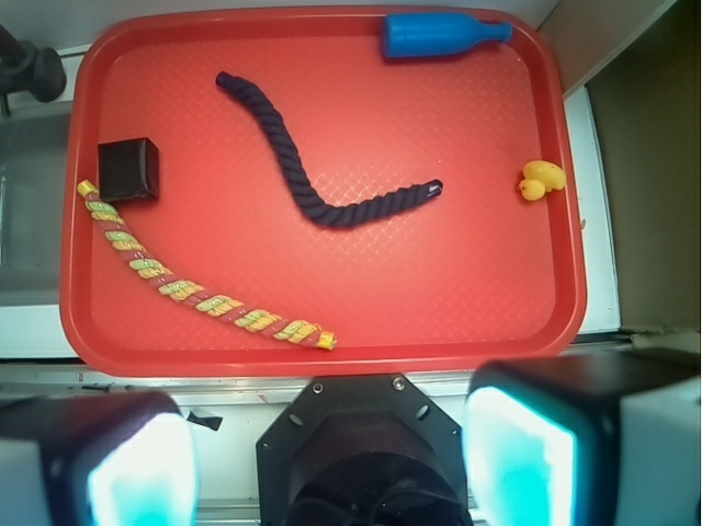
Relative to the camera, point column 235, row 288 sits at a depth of 28.7 centimetres.
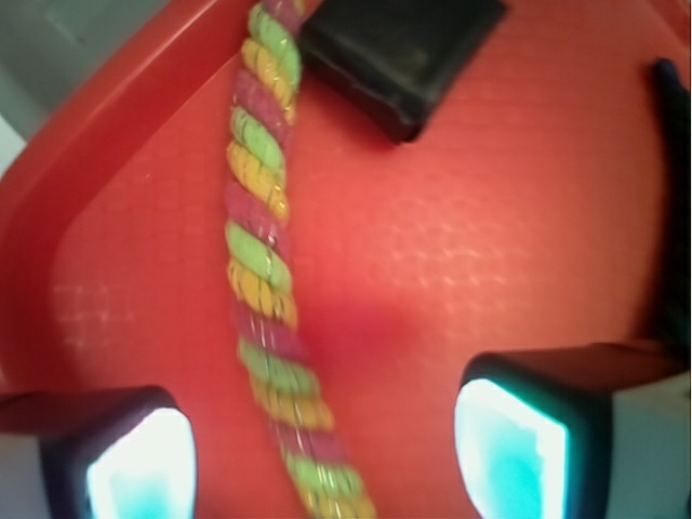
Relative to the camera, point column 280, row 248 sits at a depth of 10.0 centimetres.
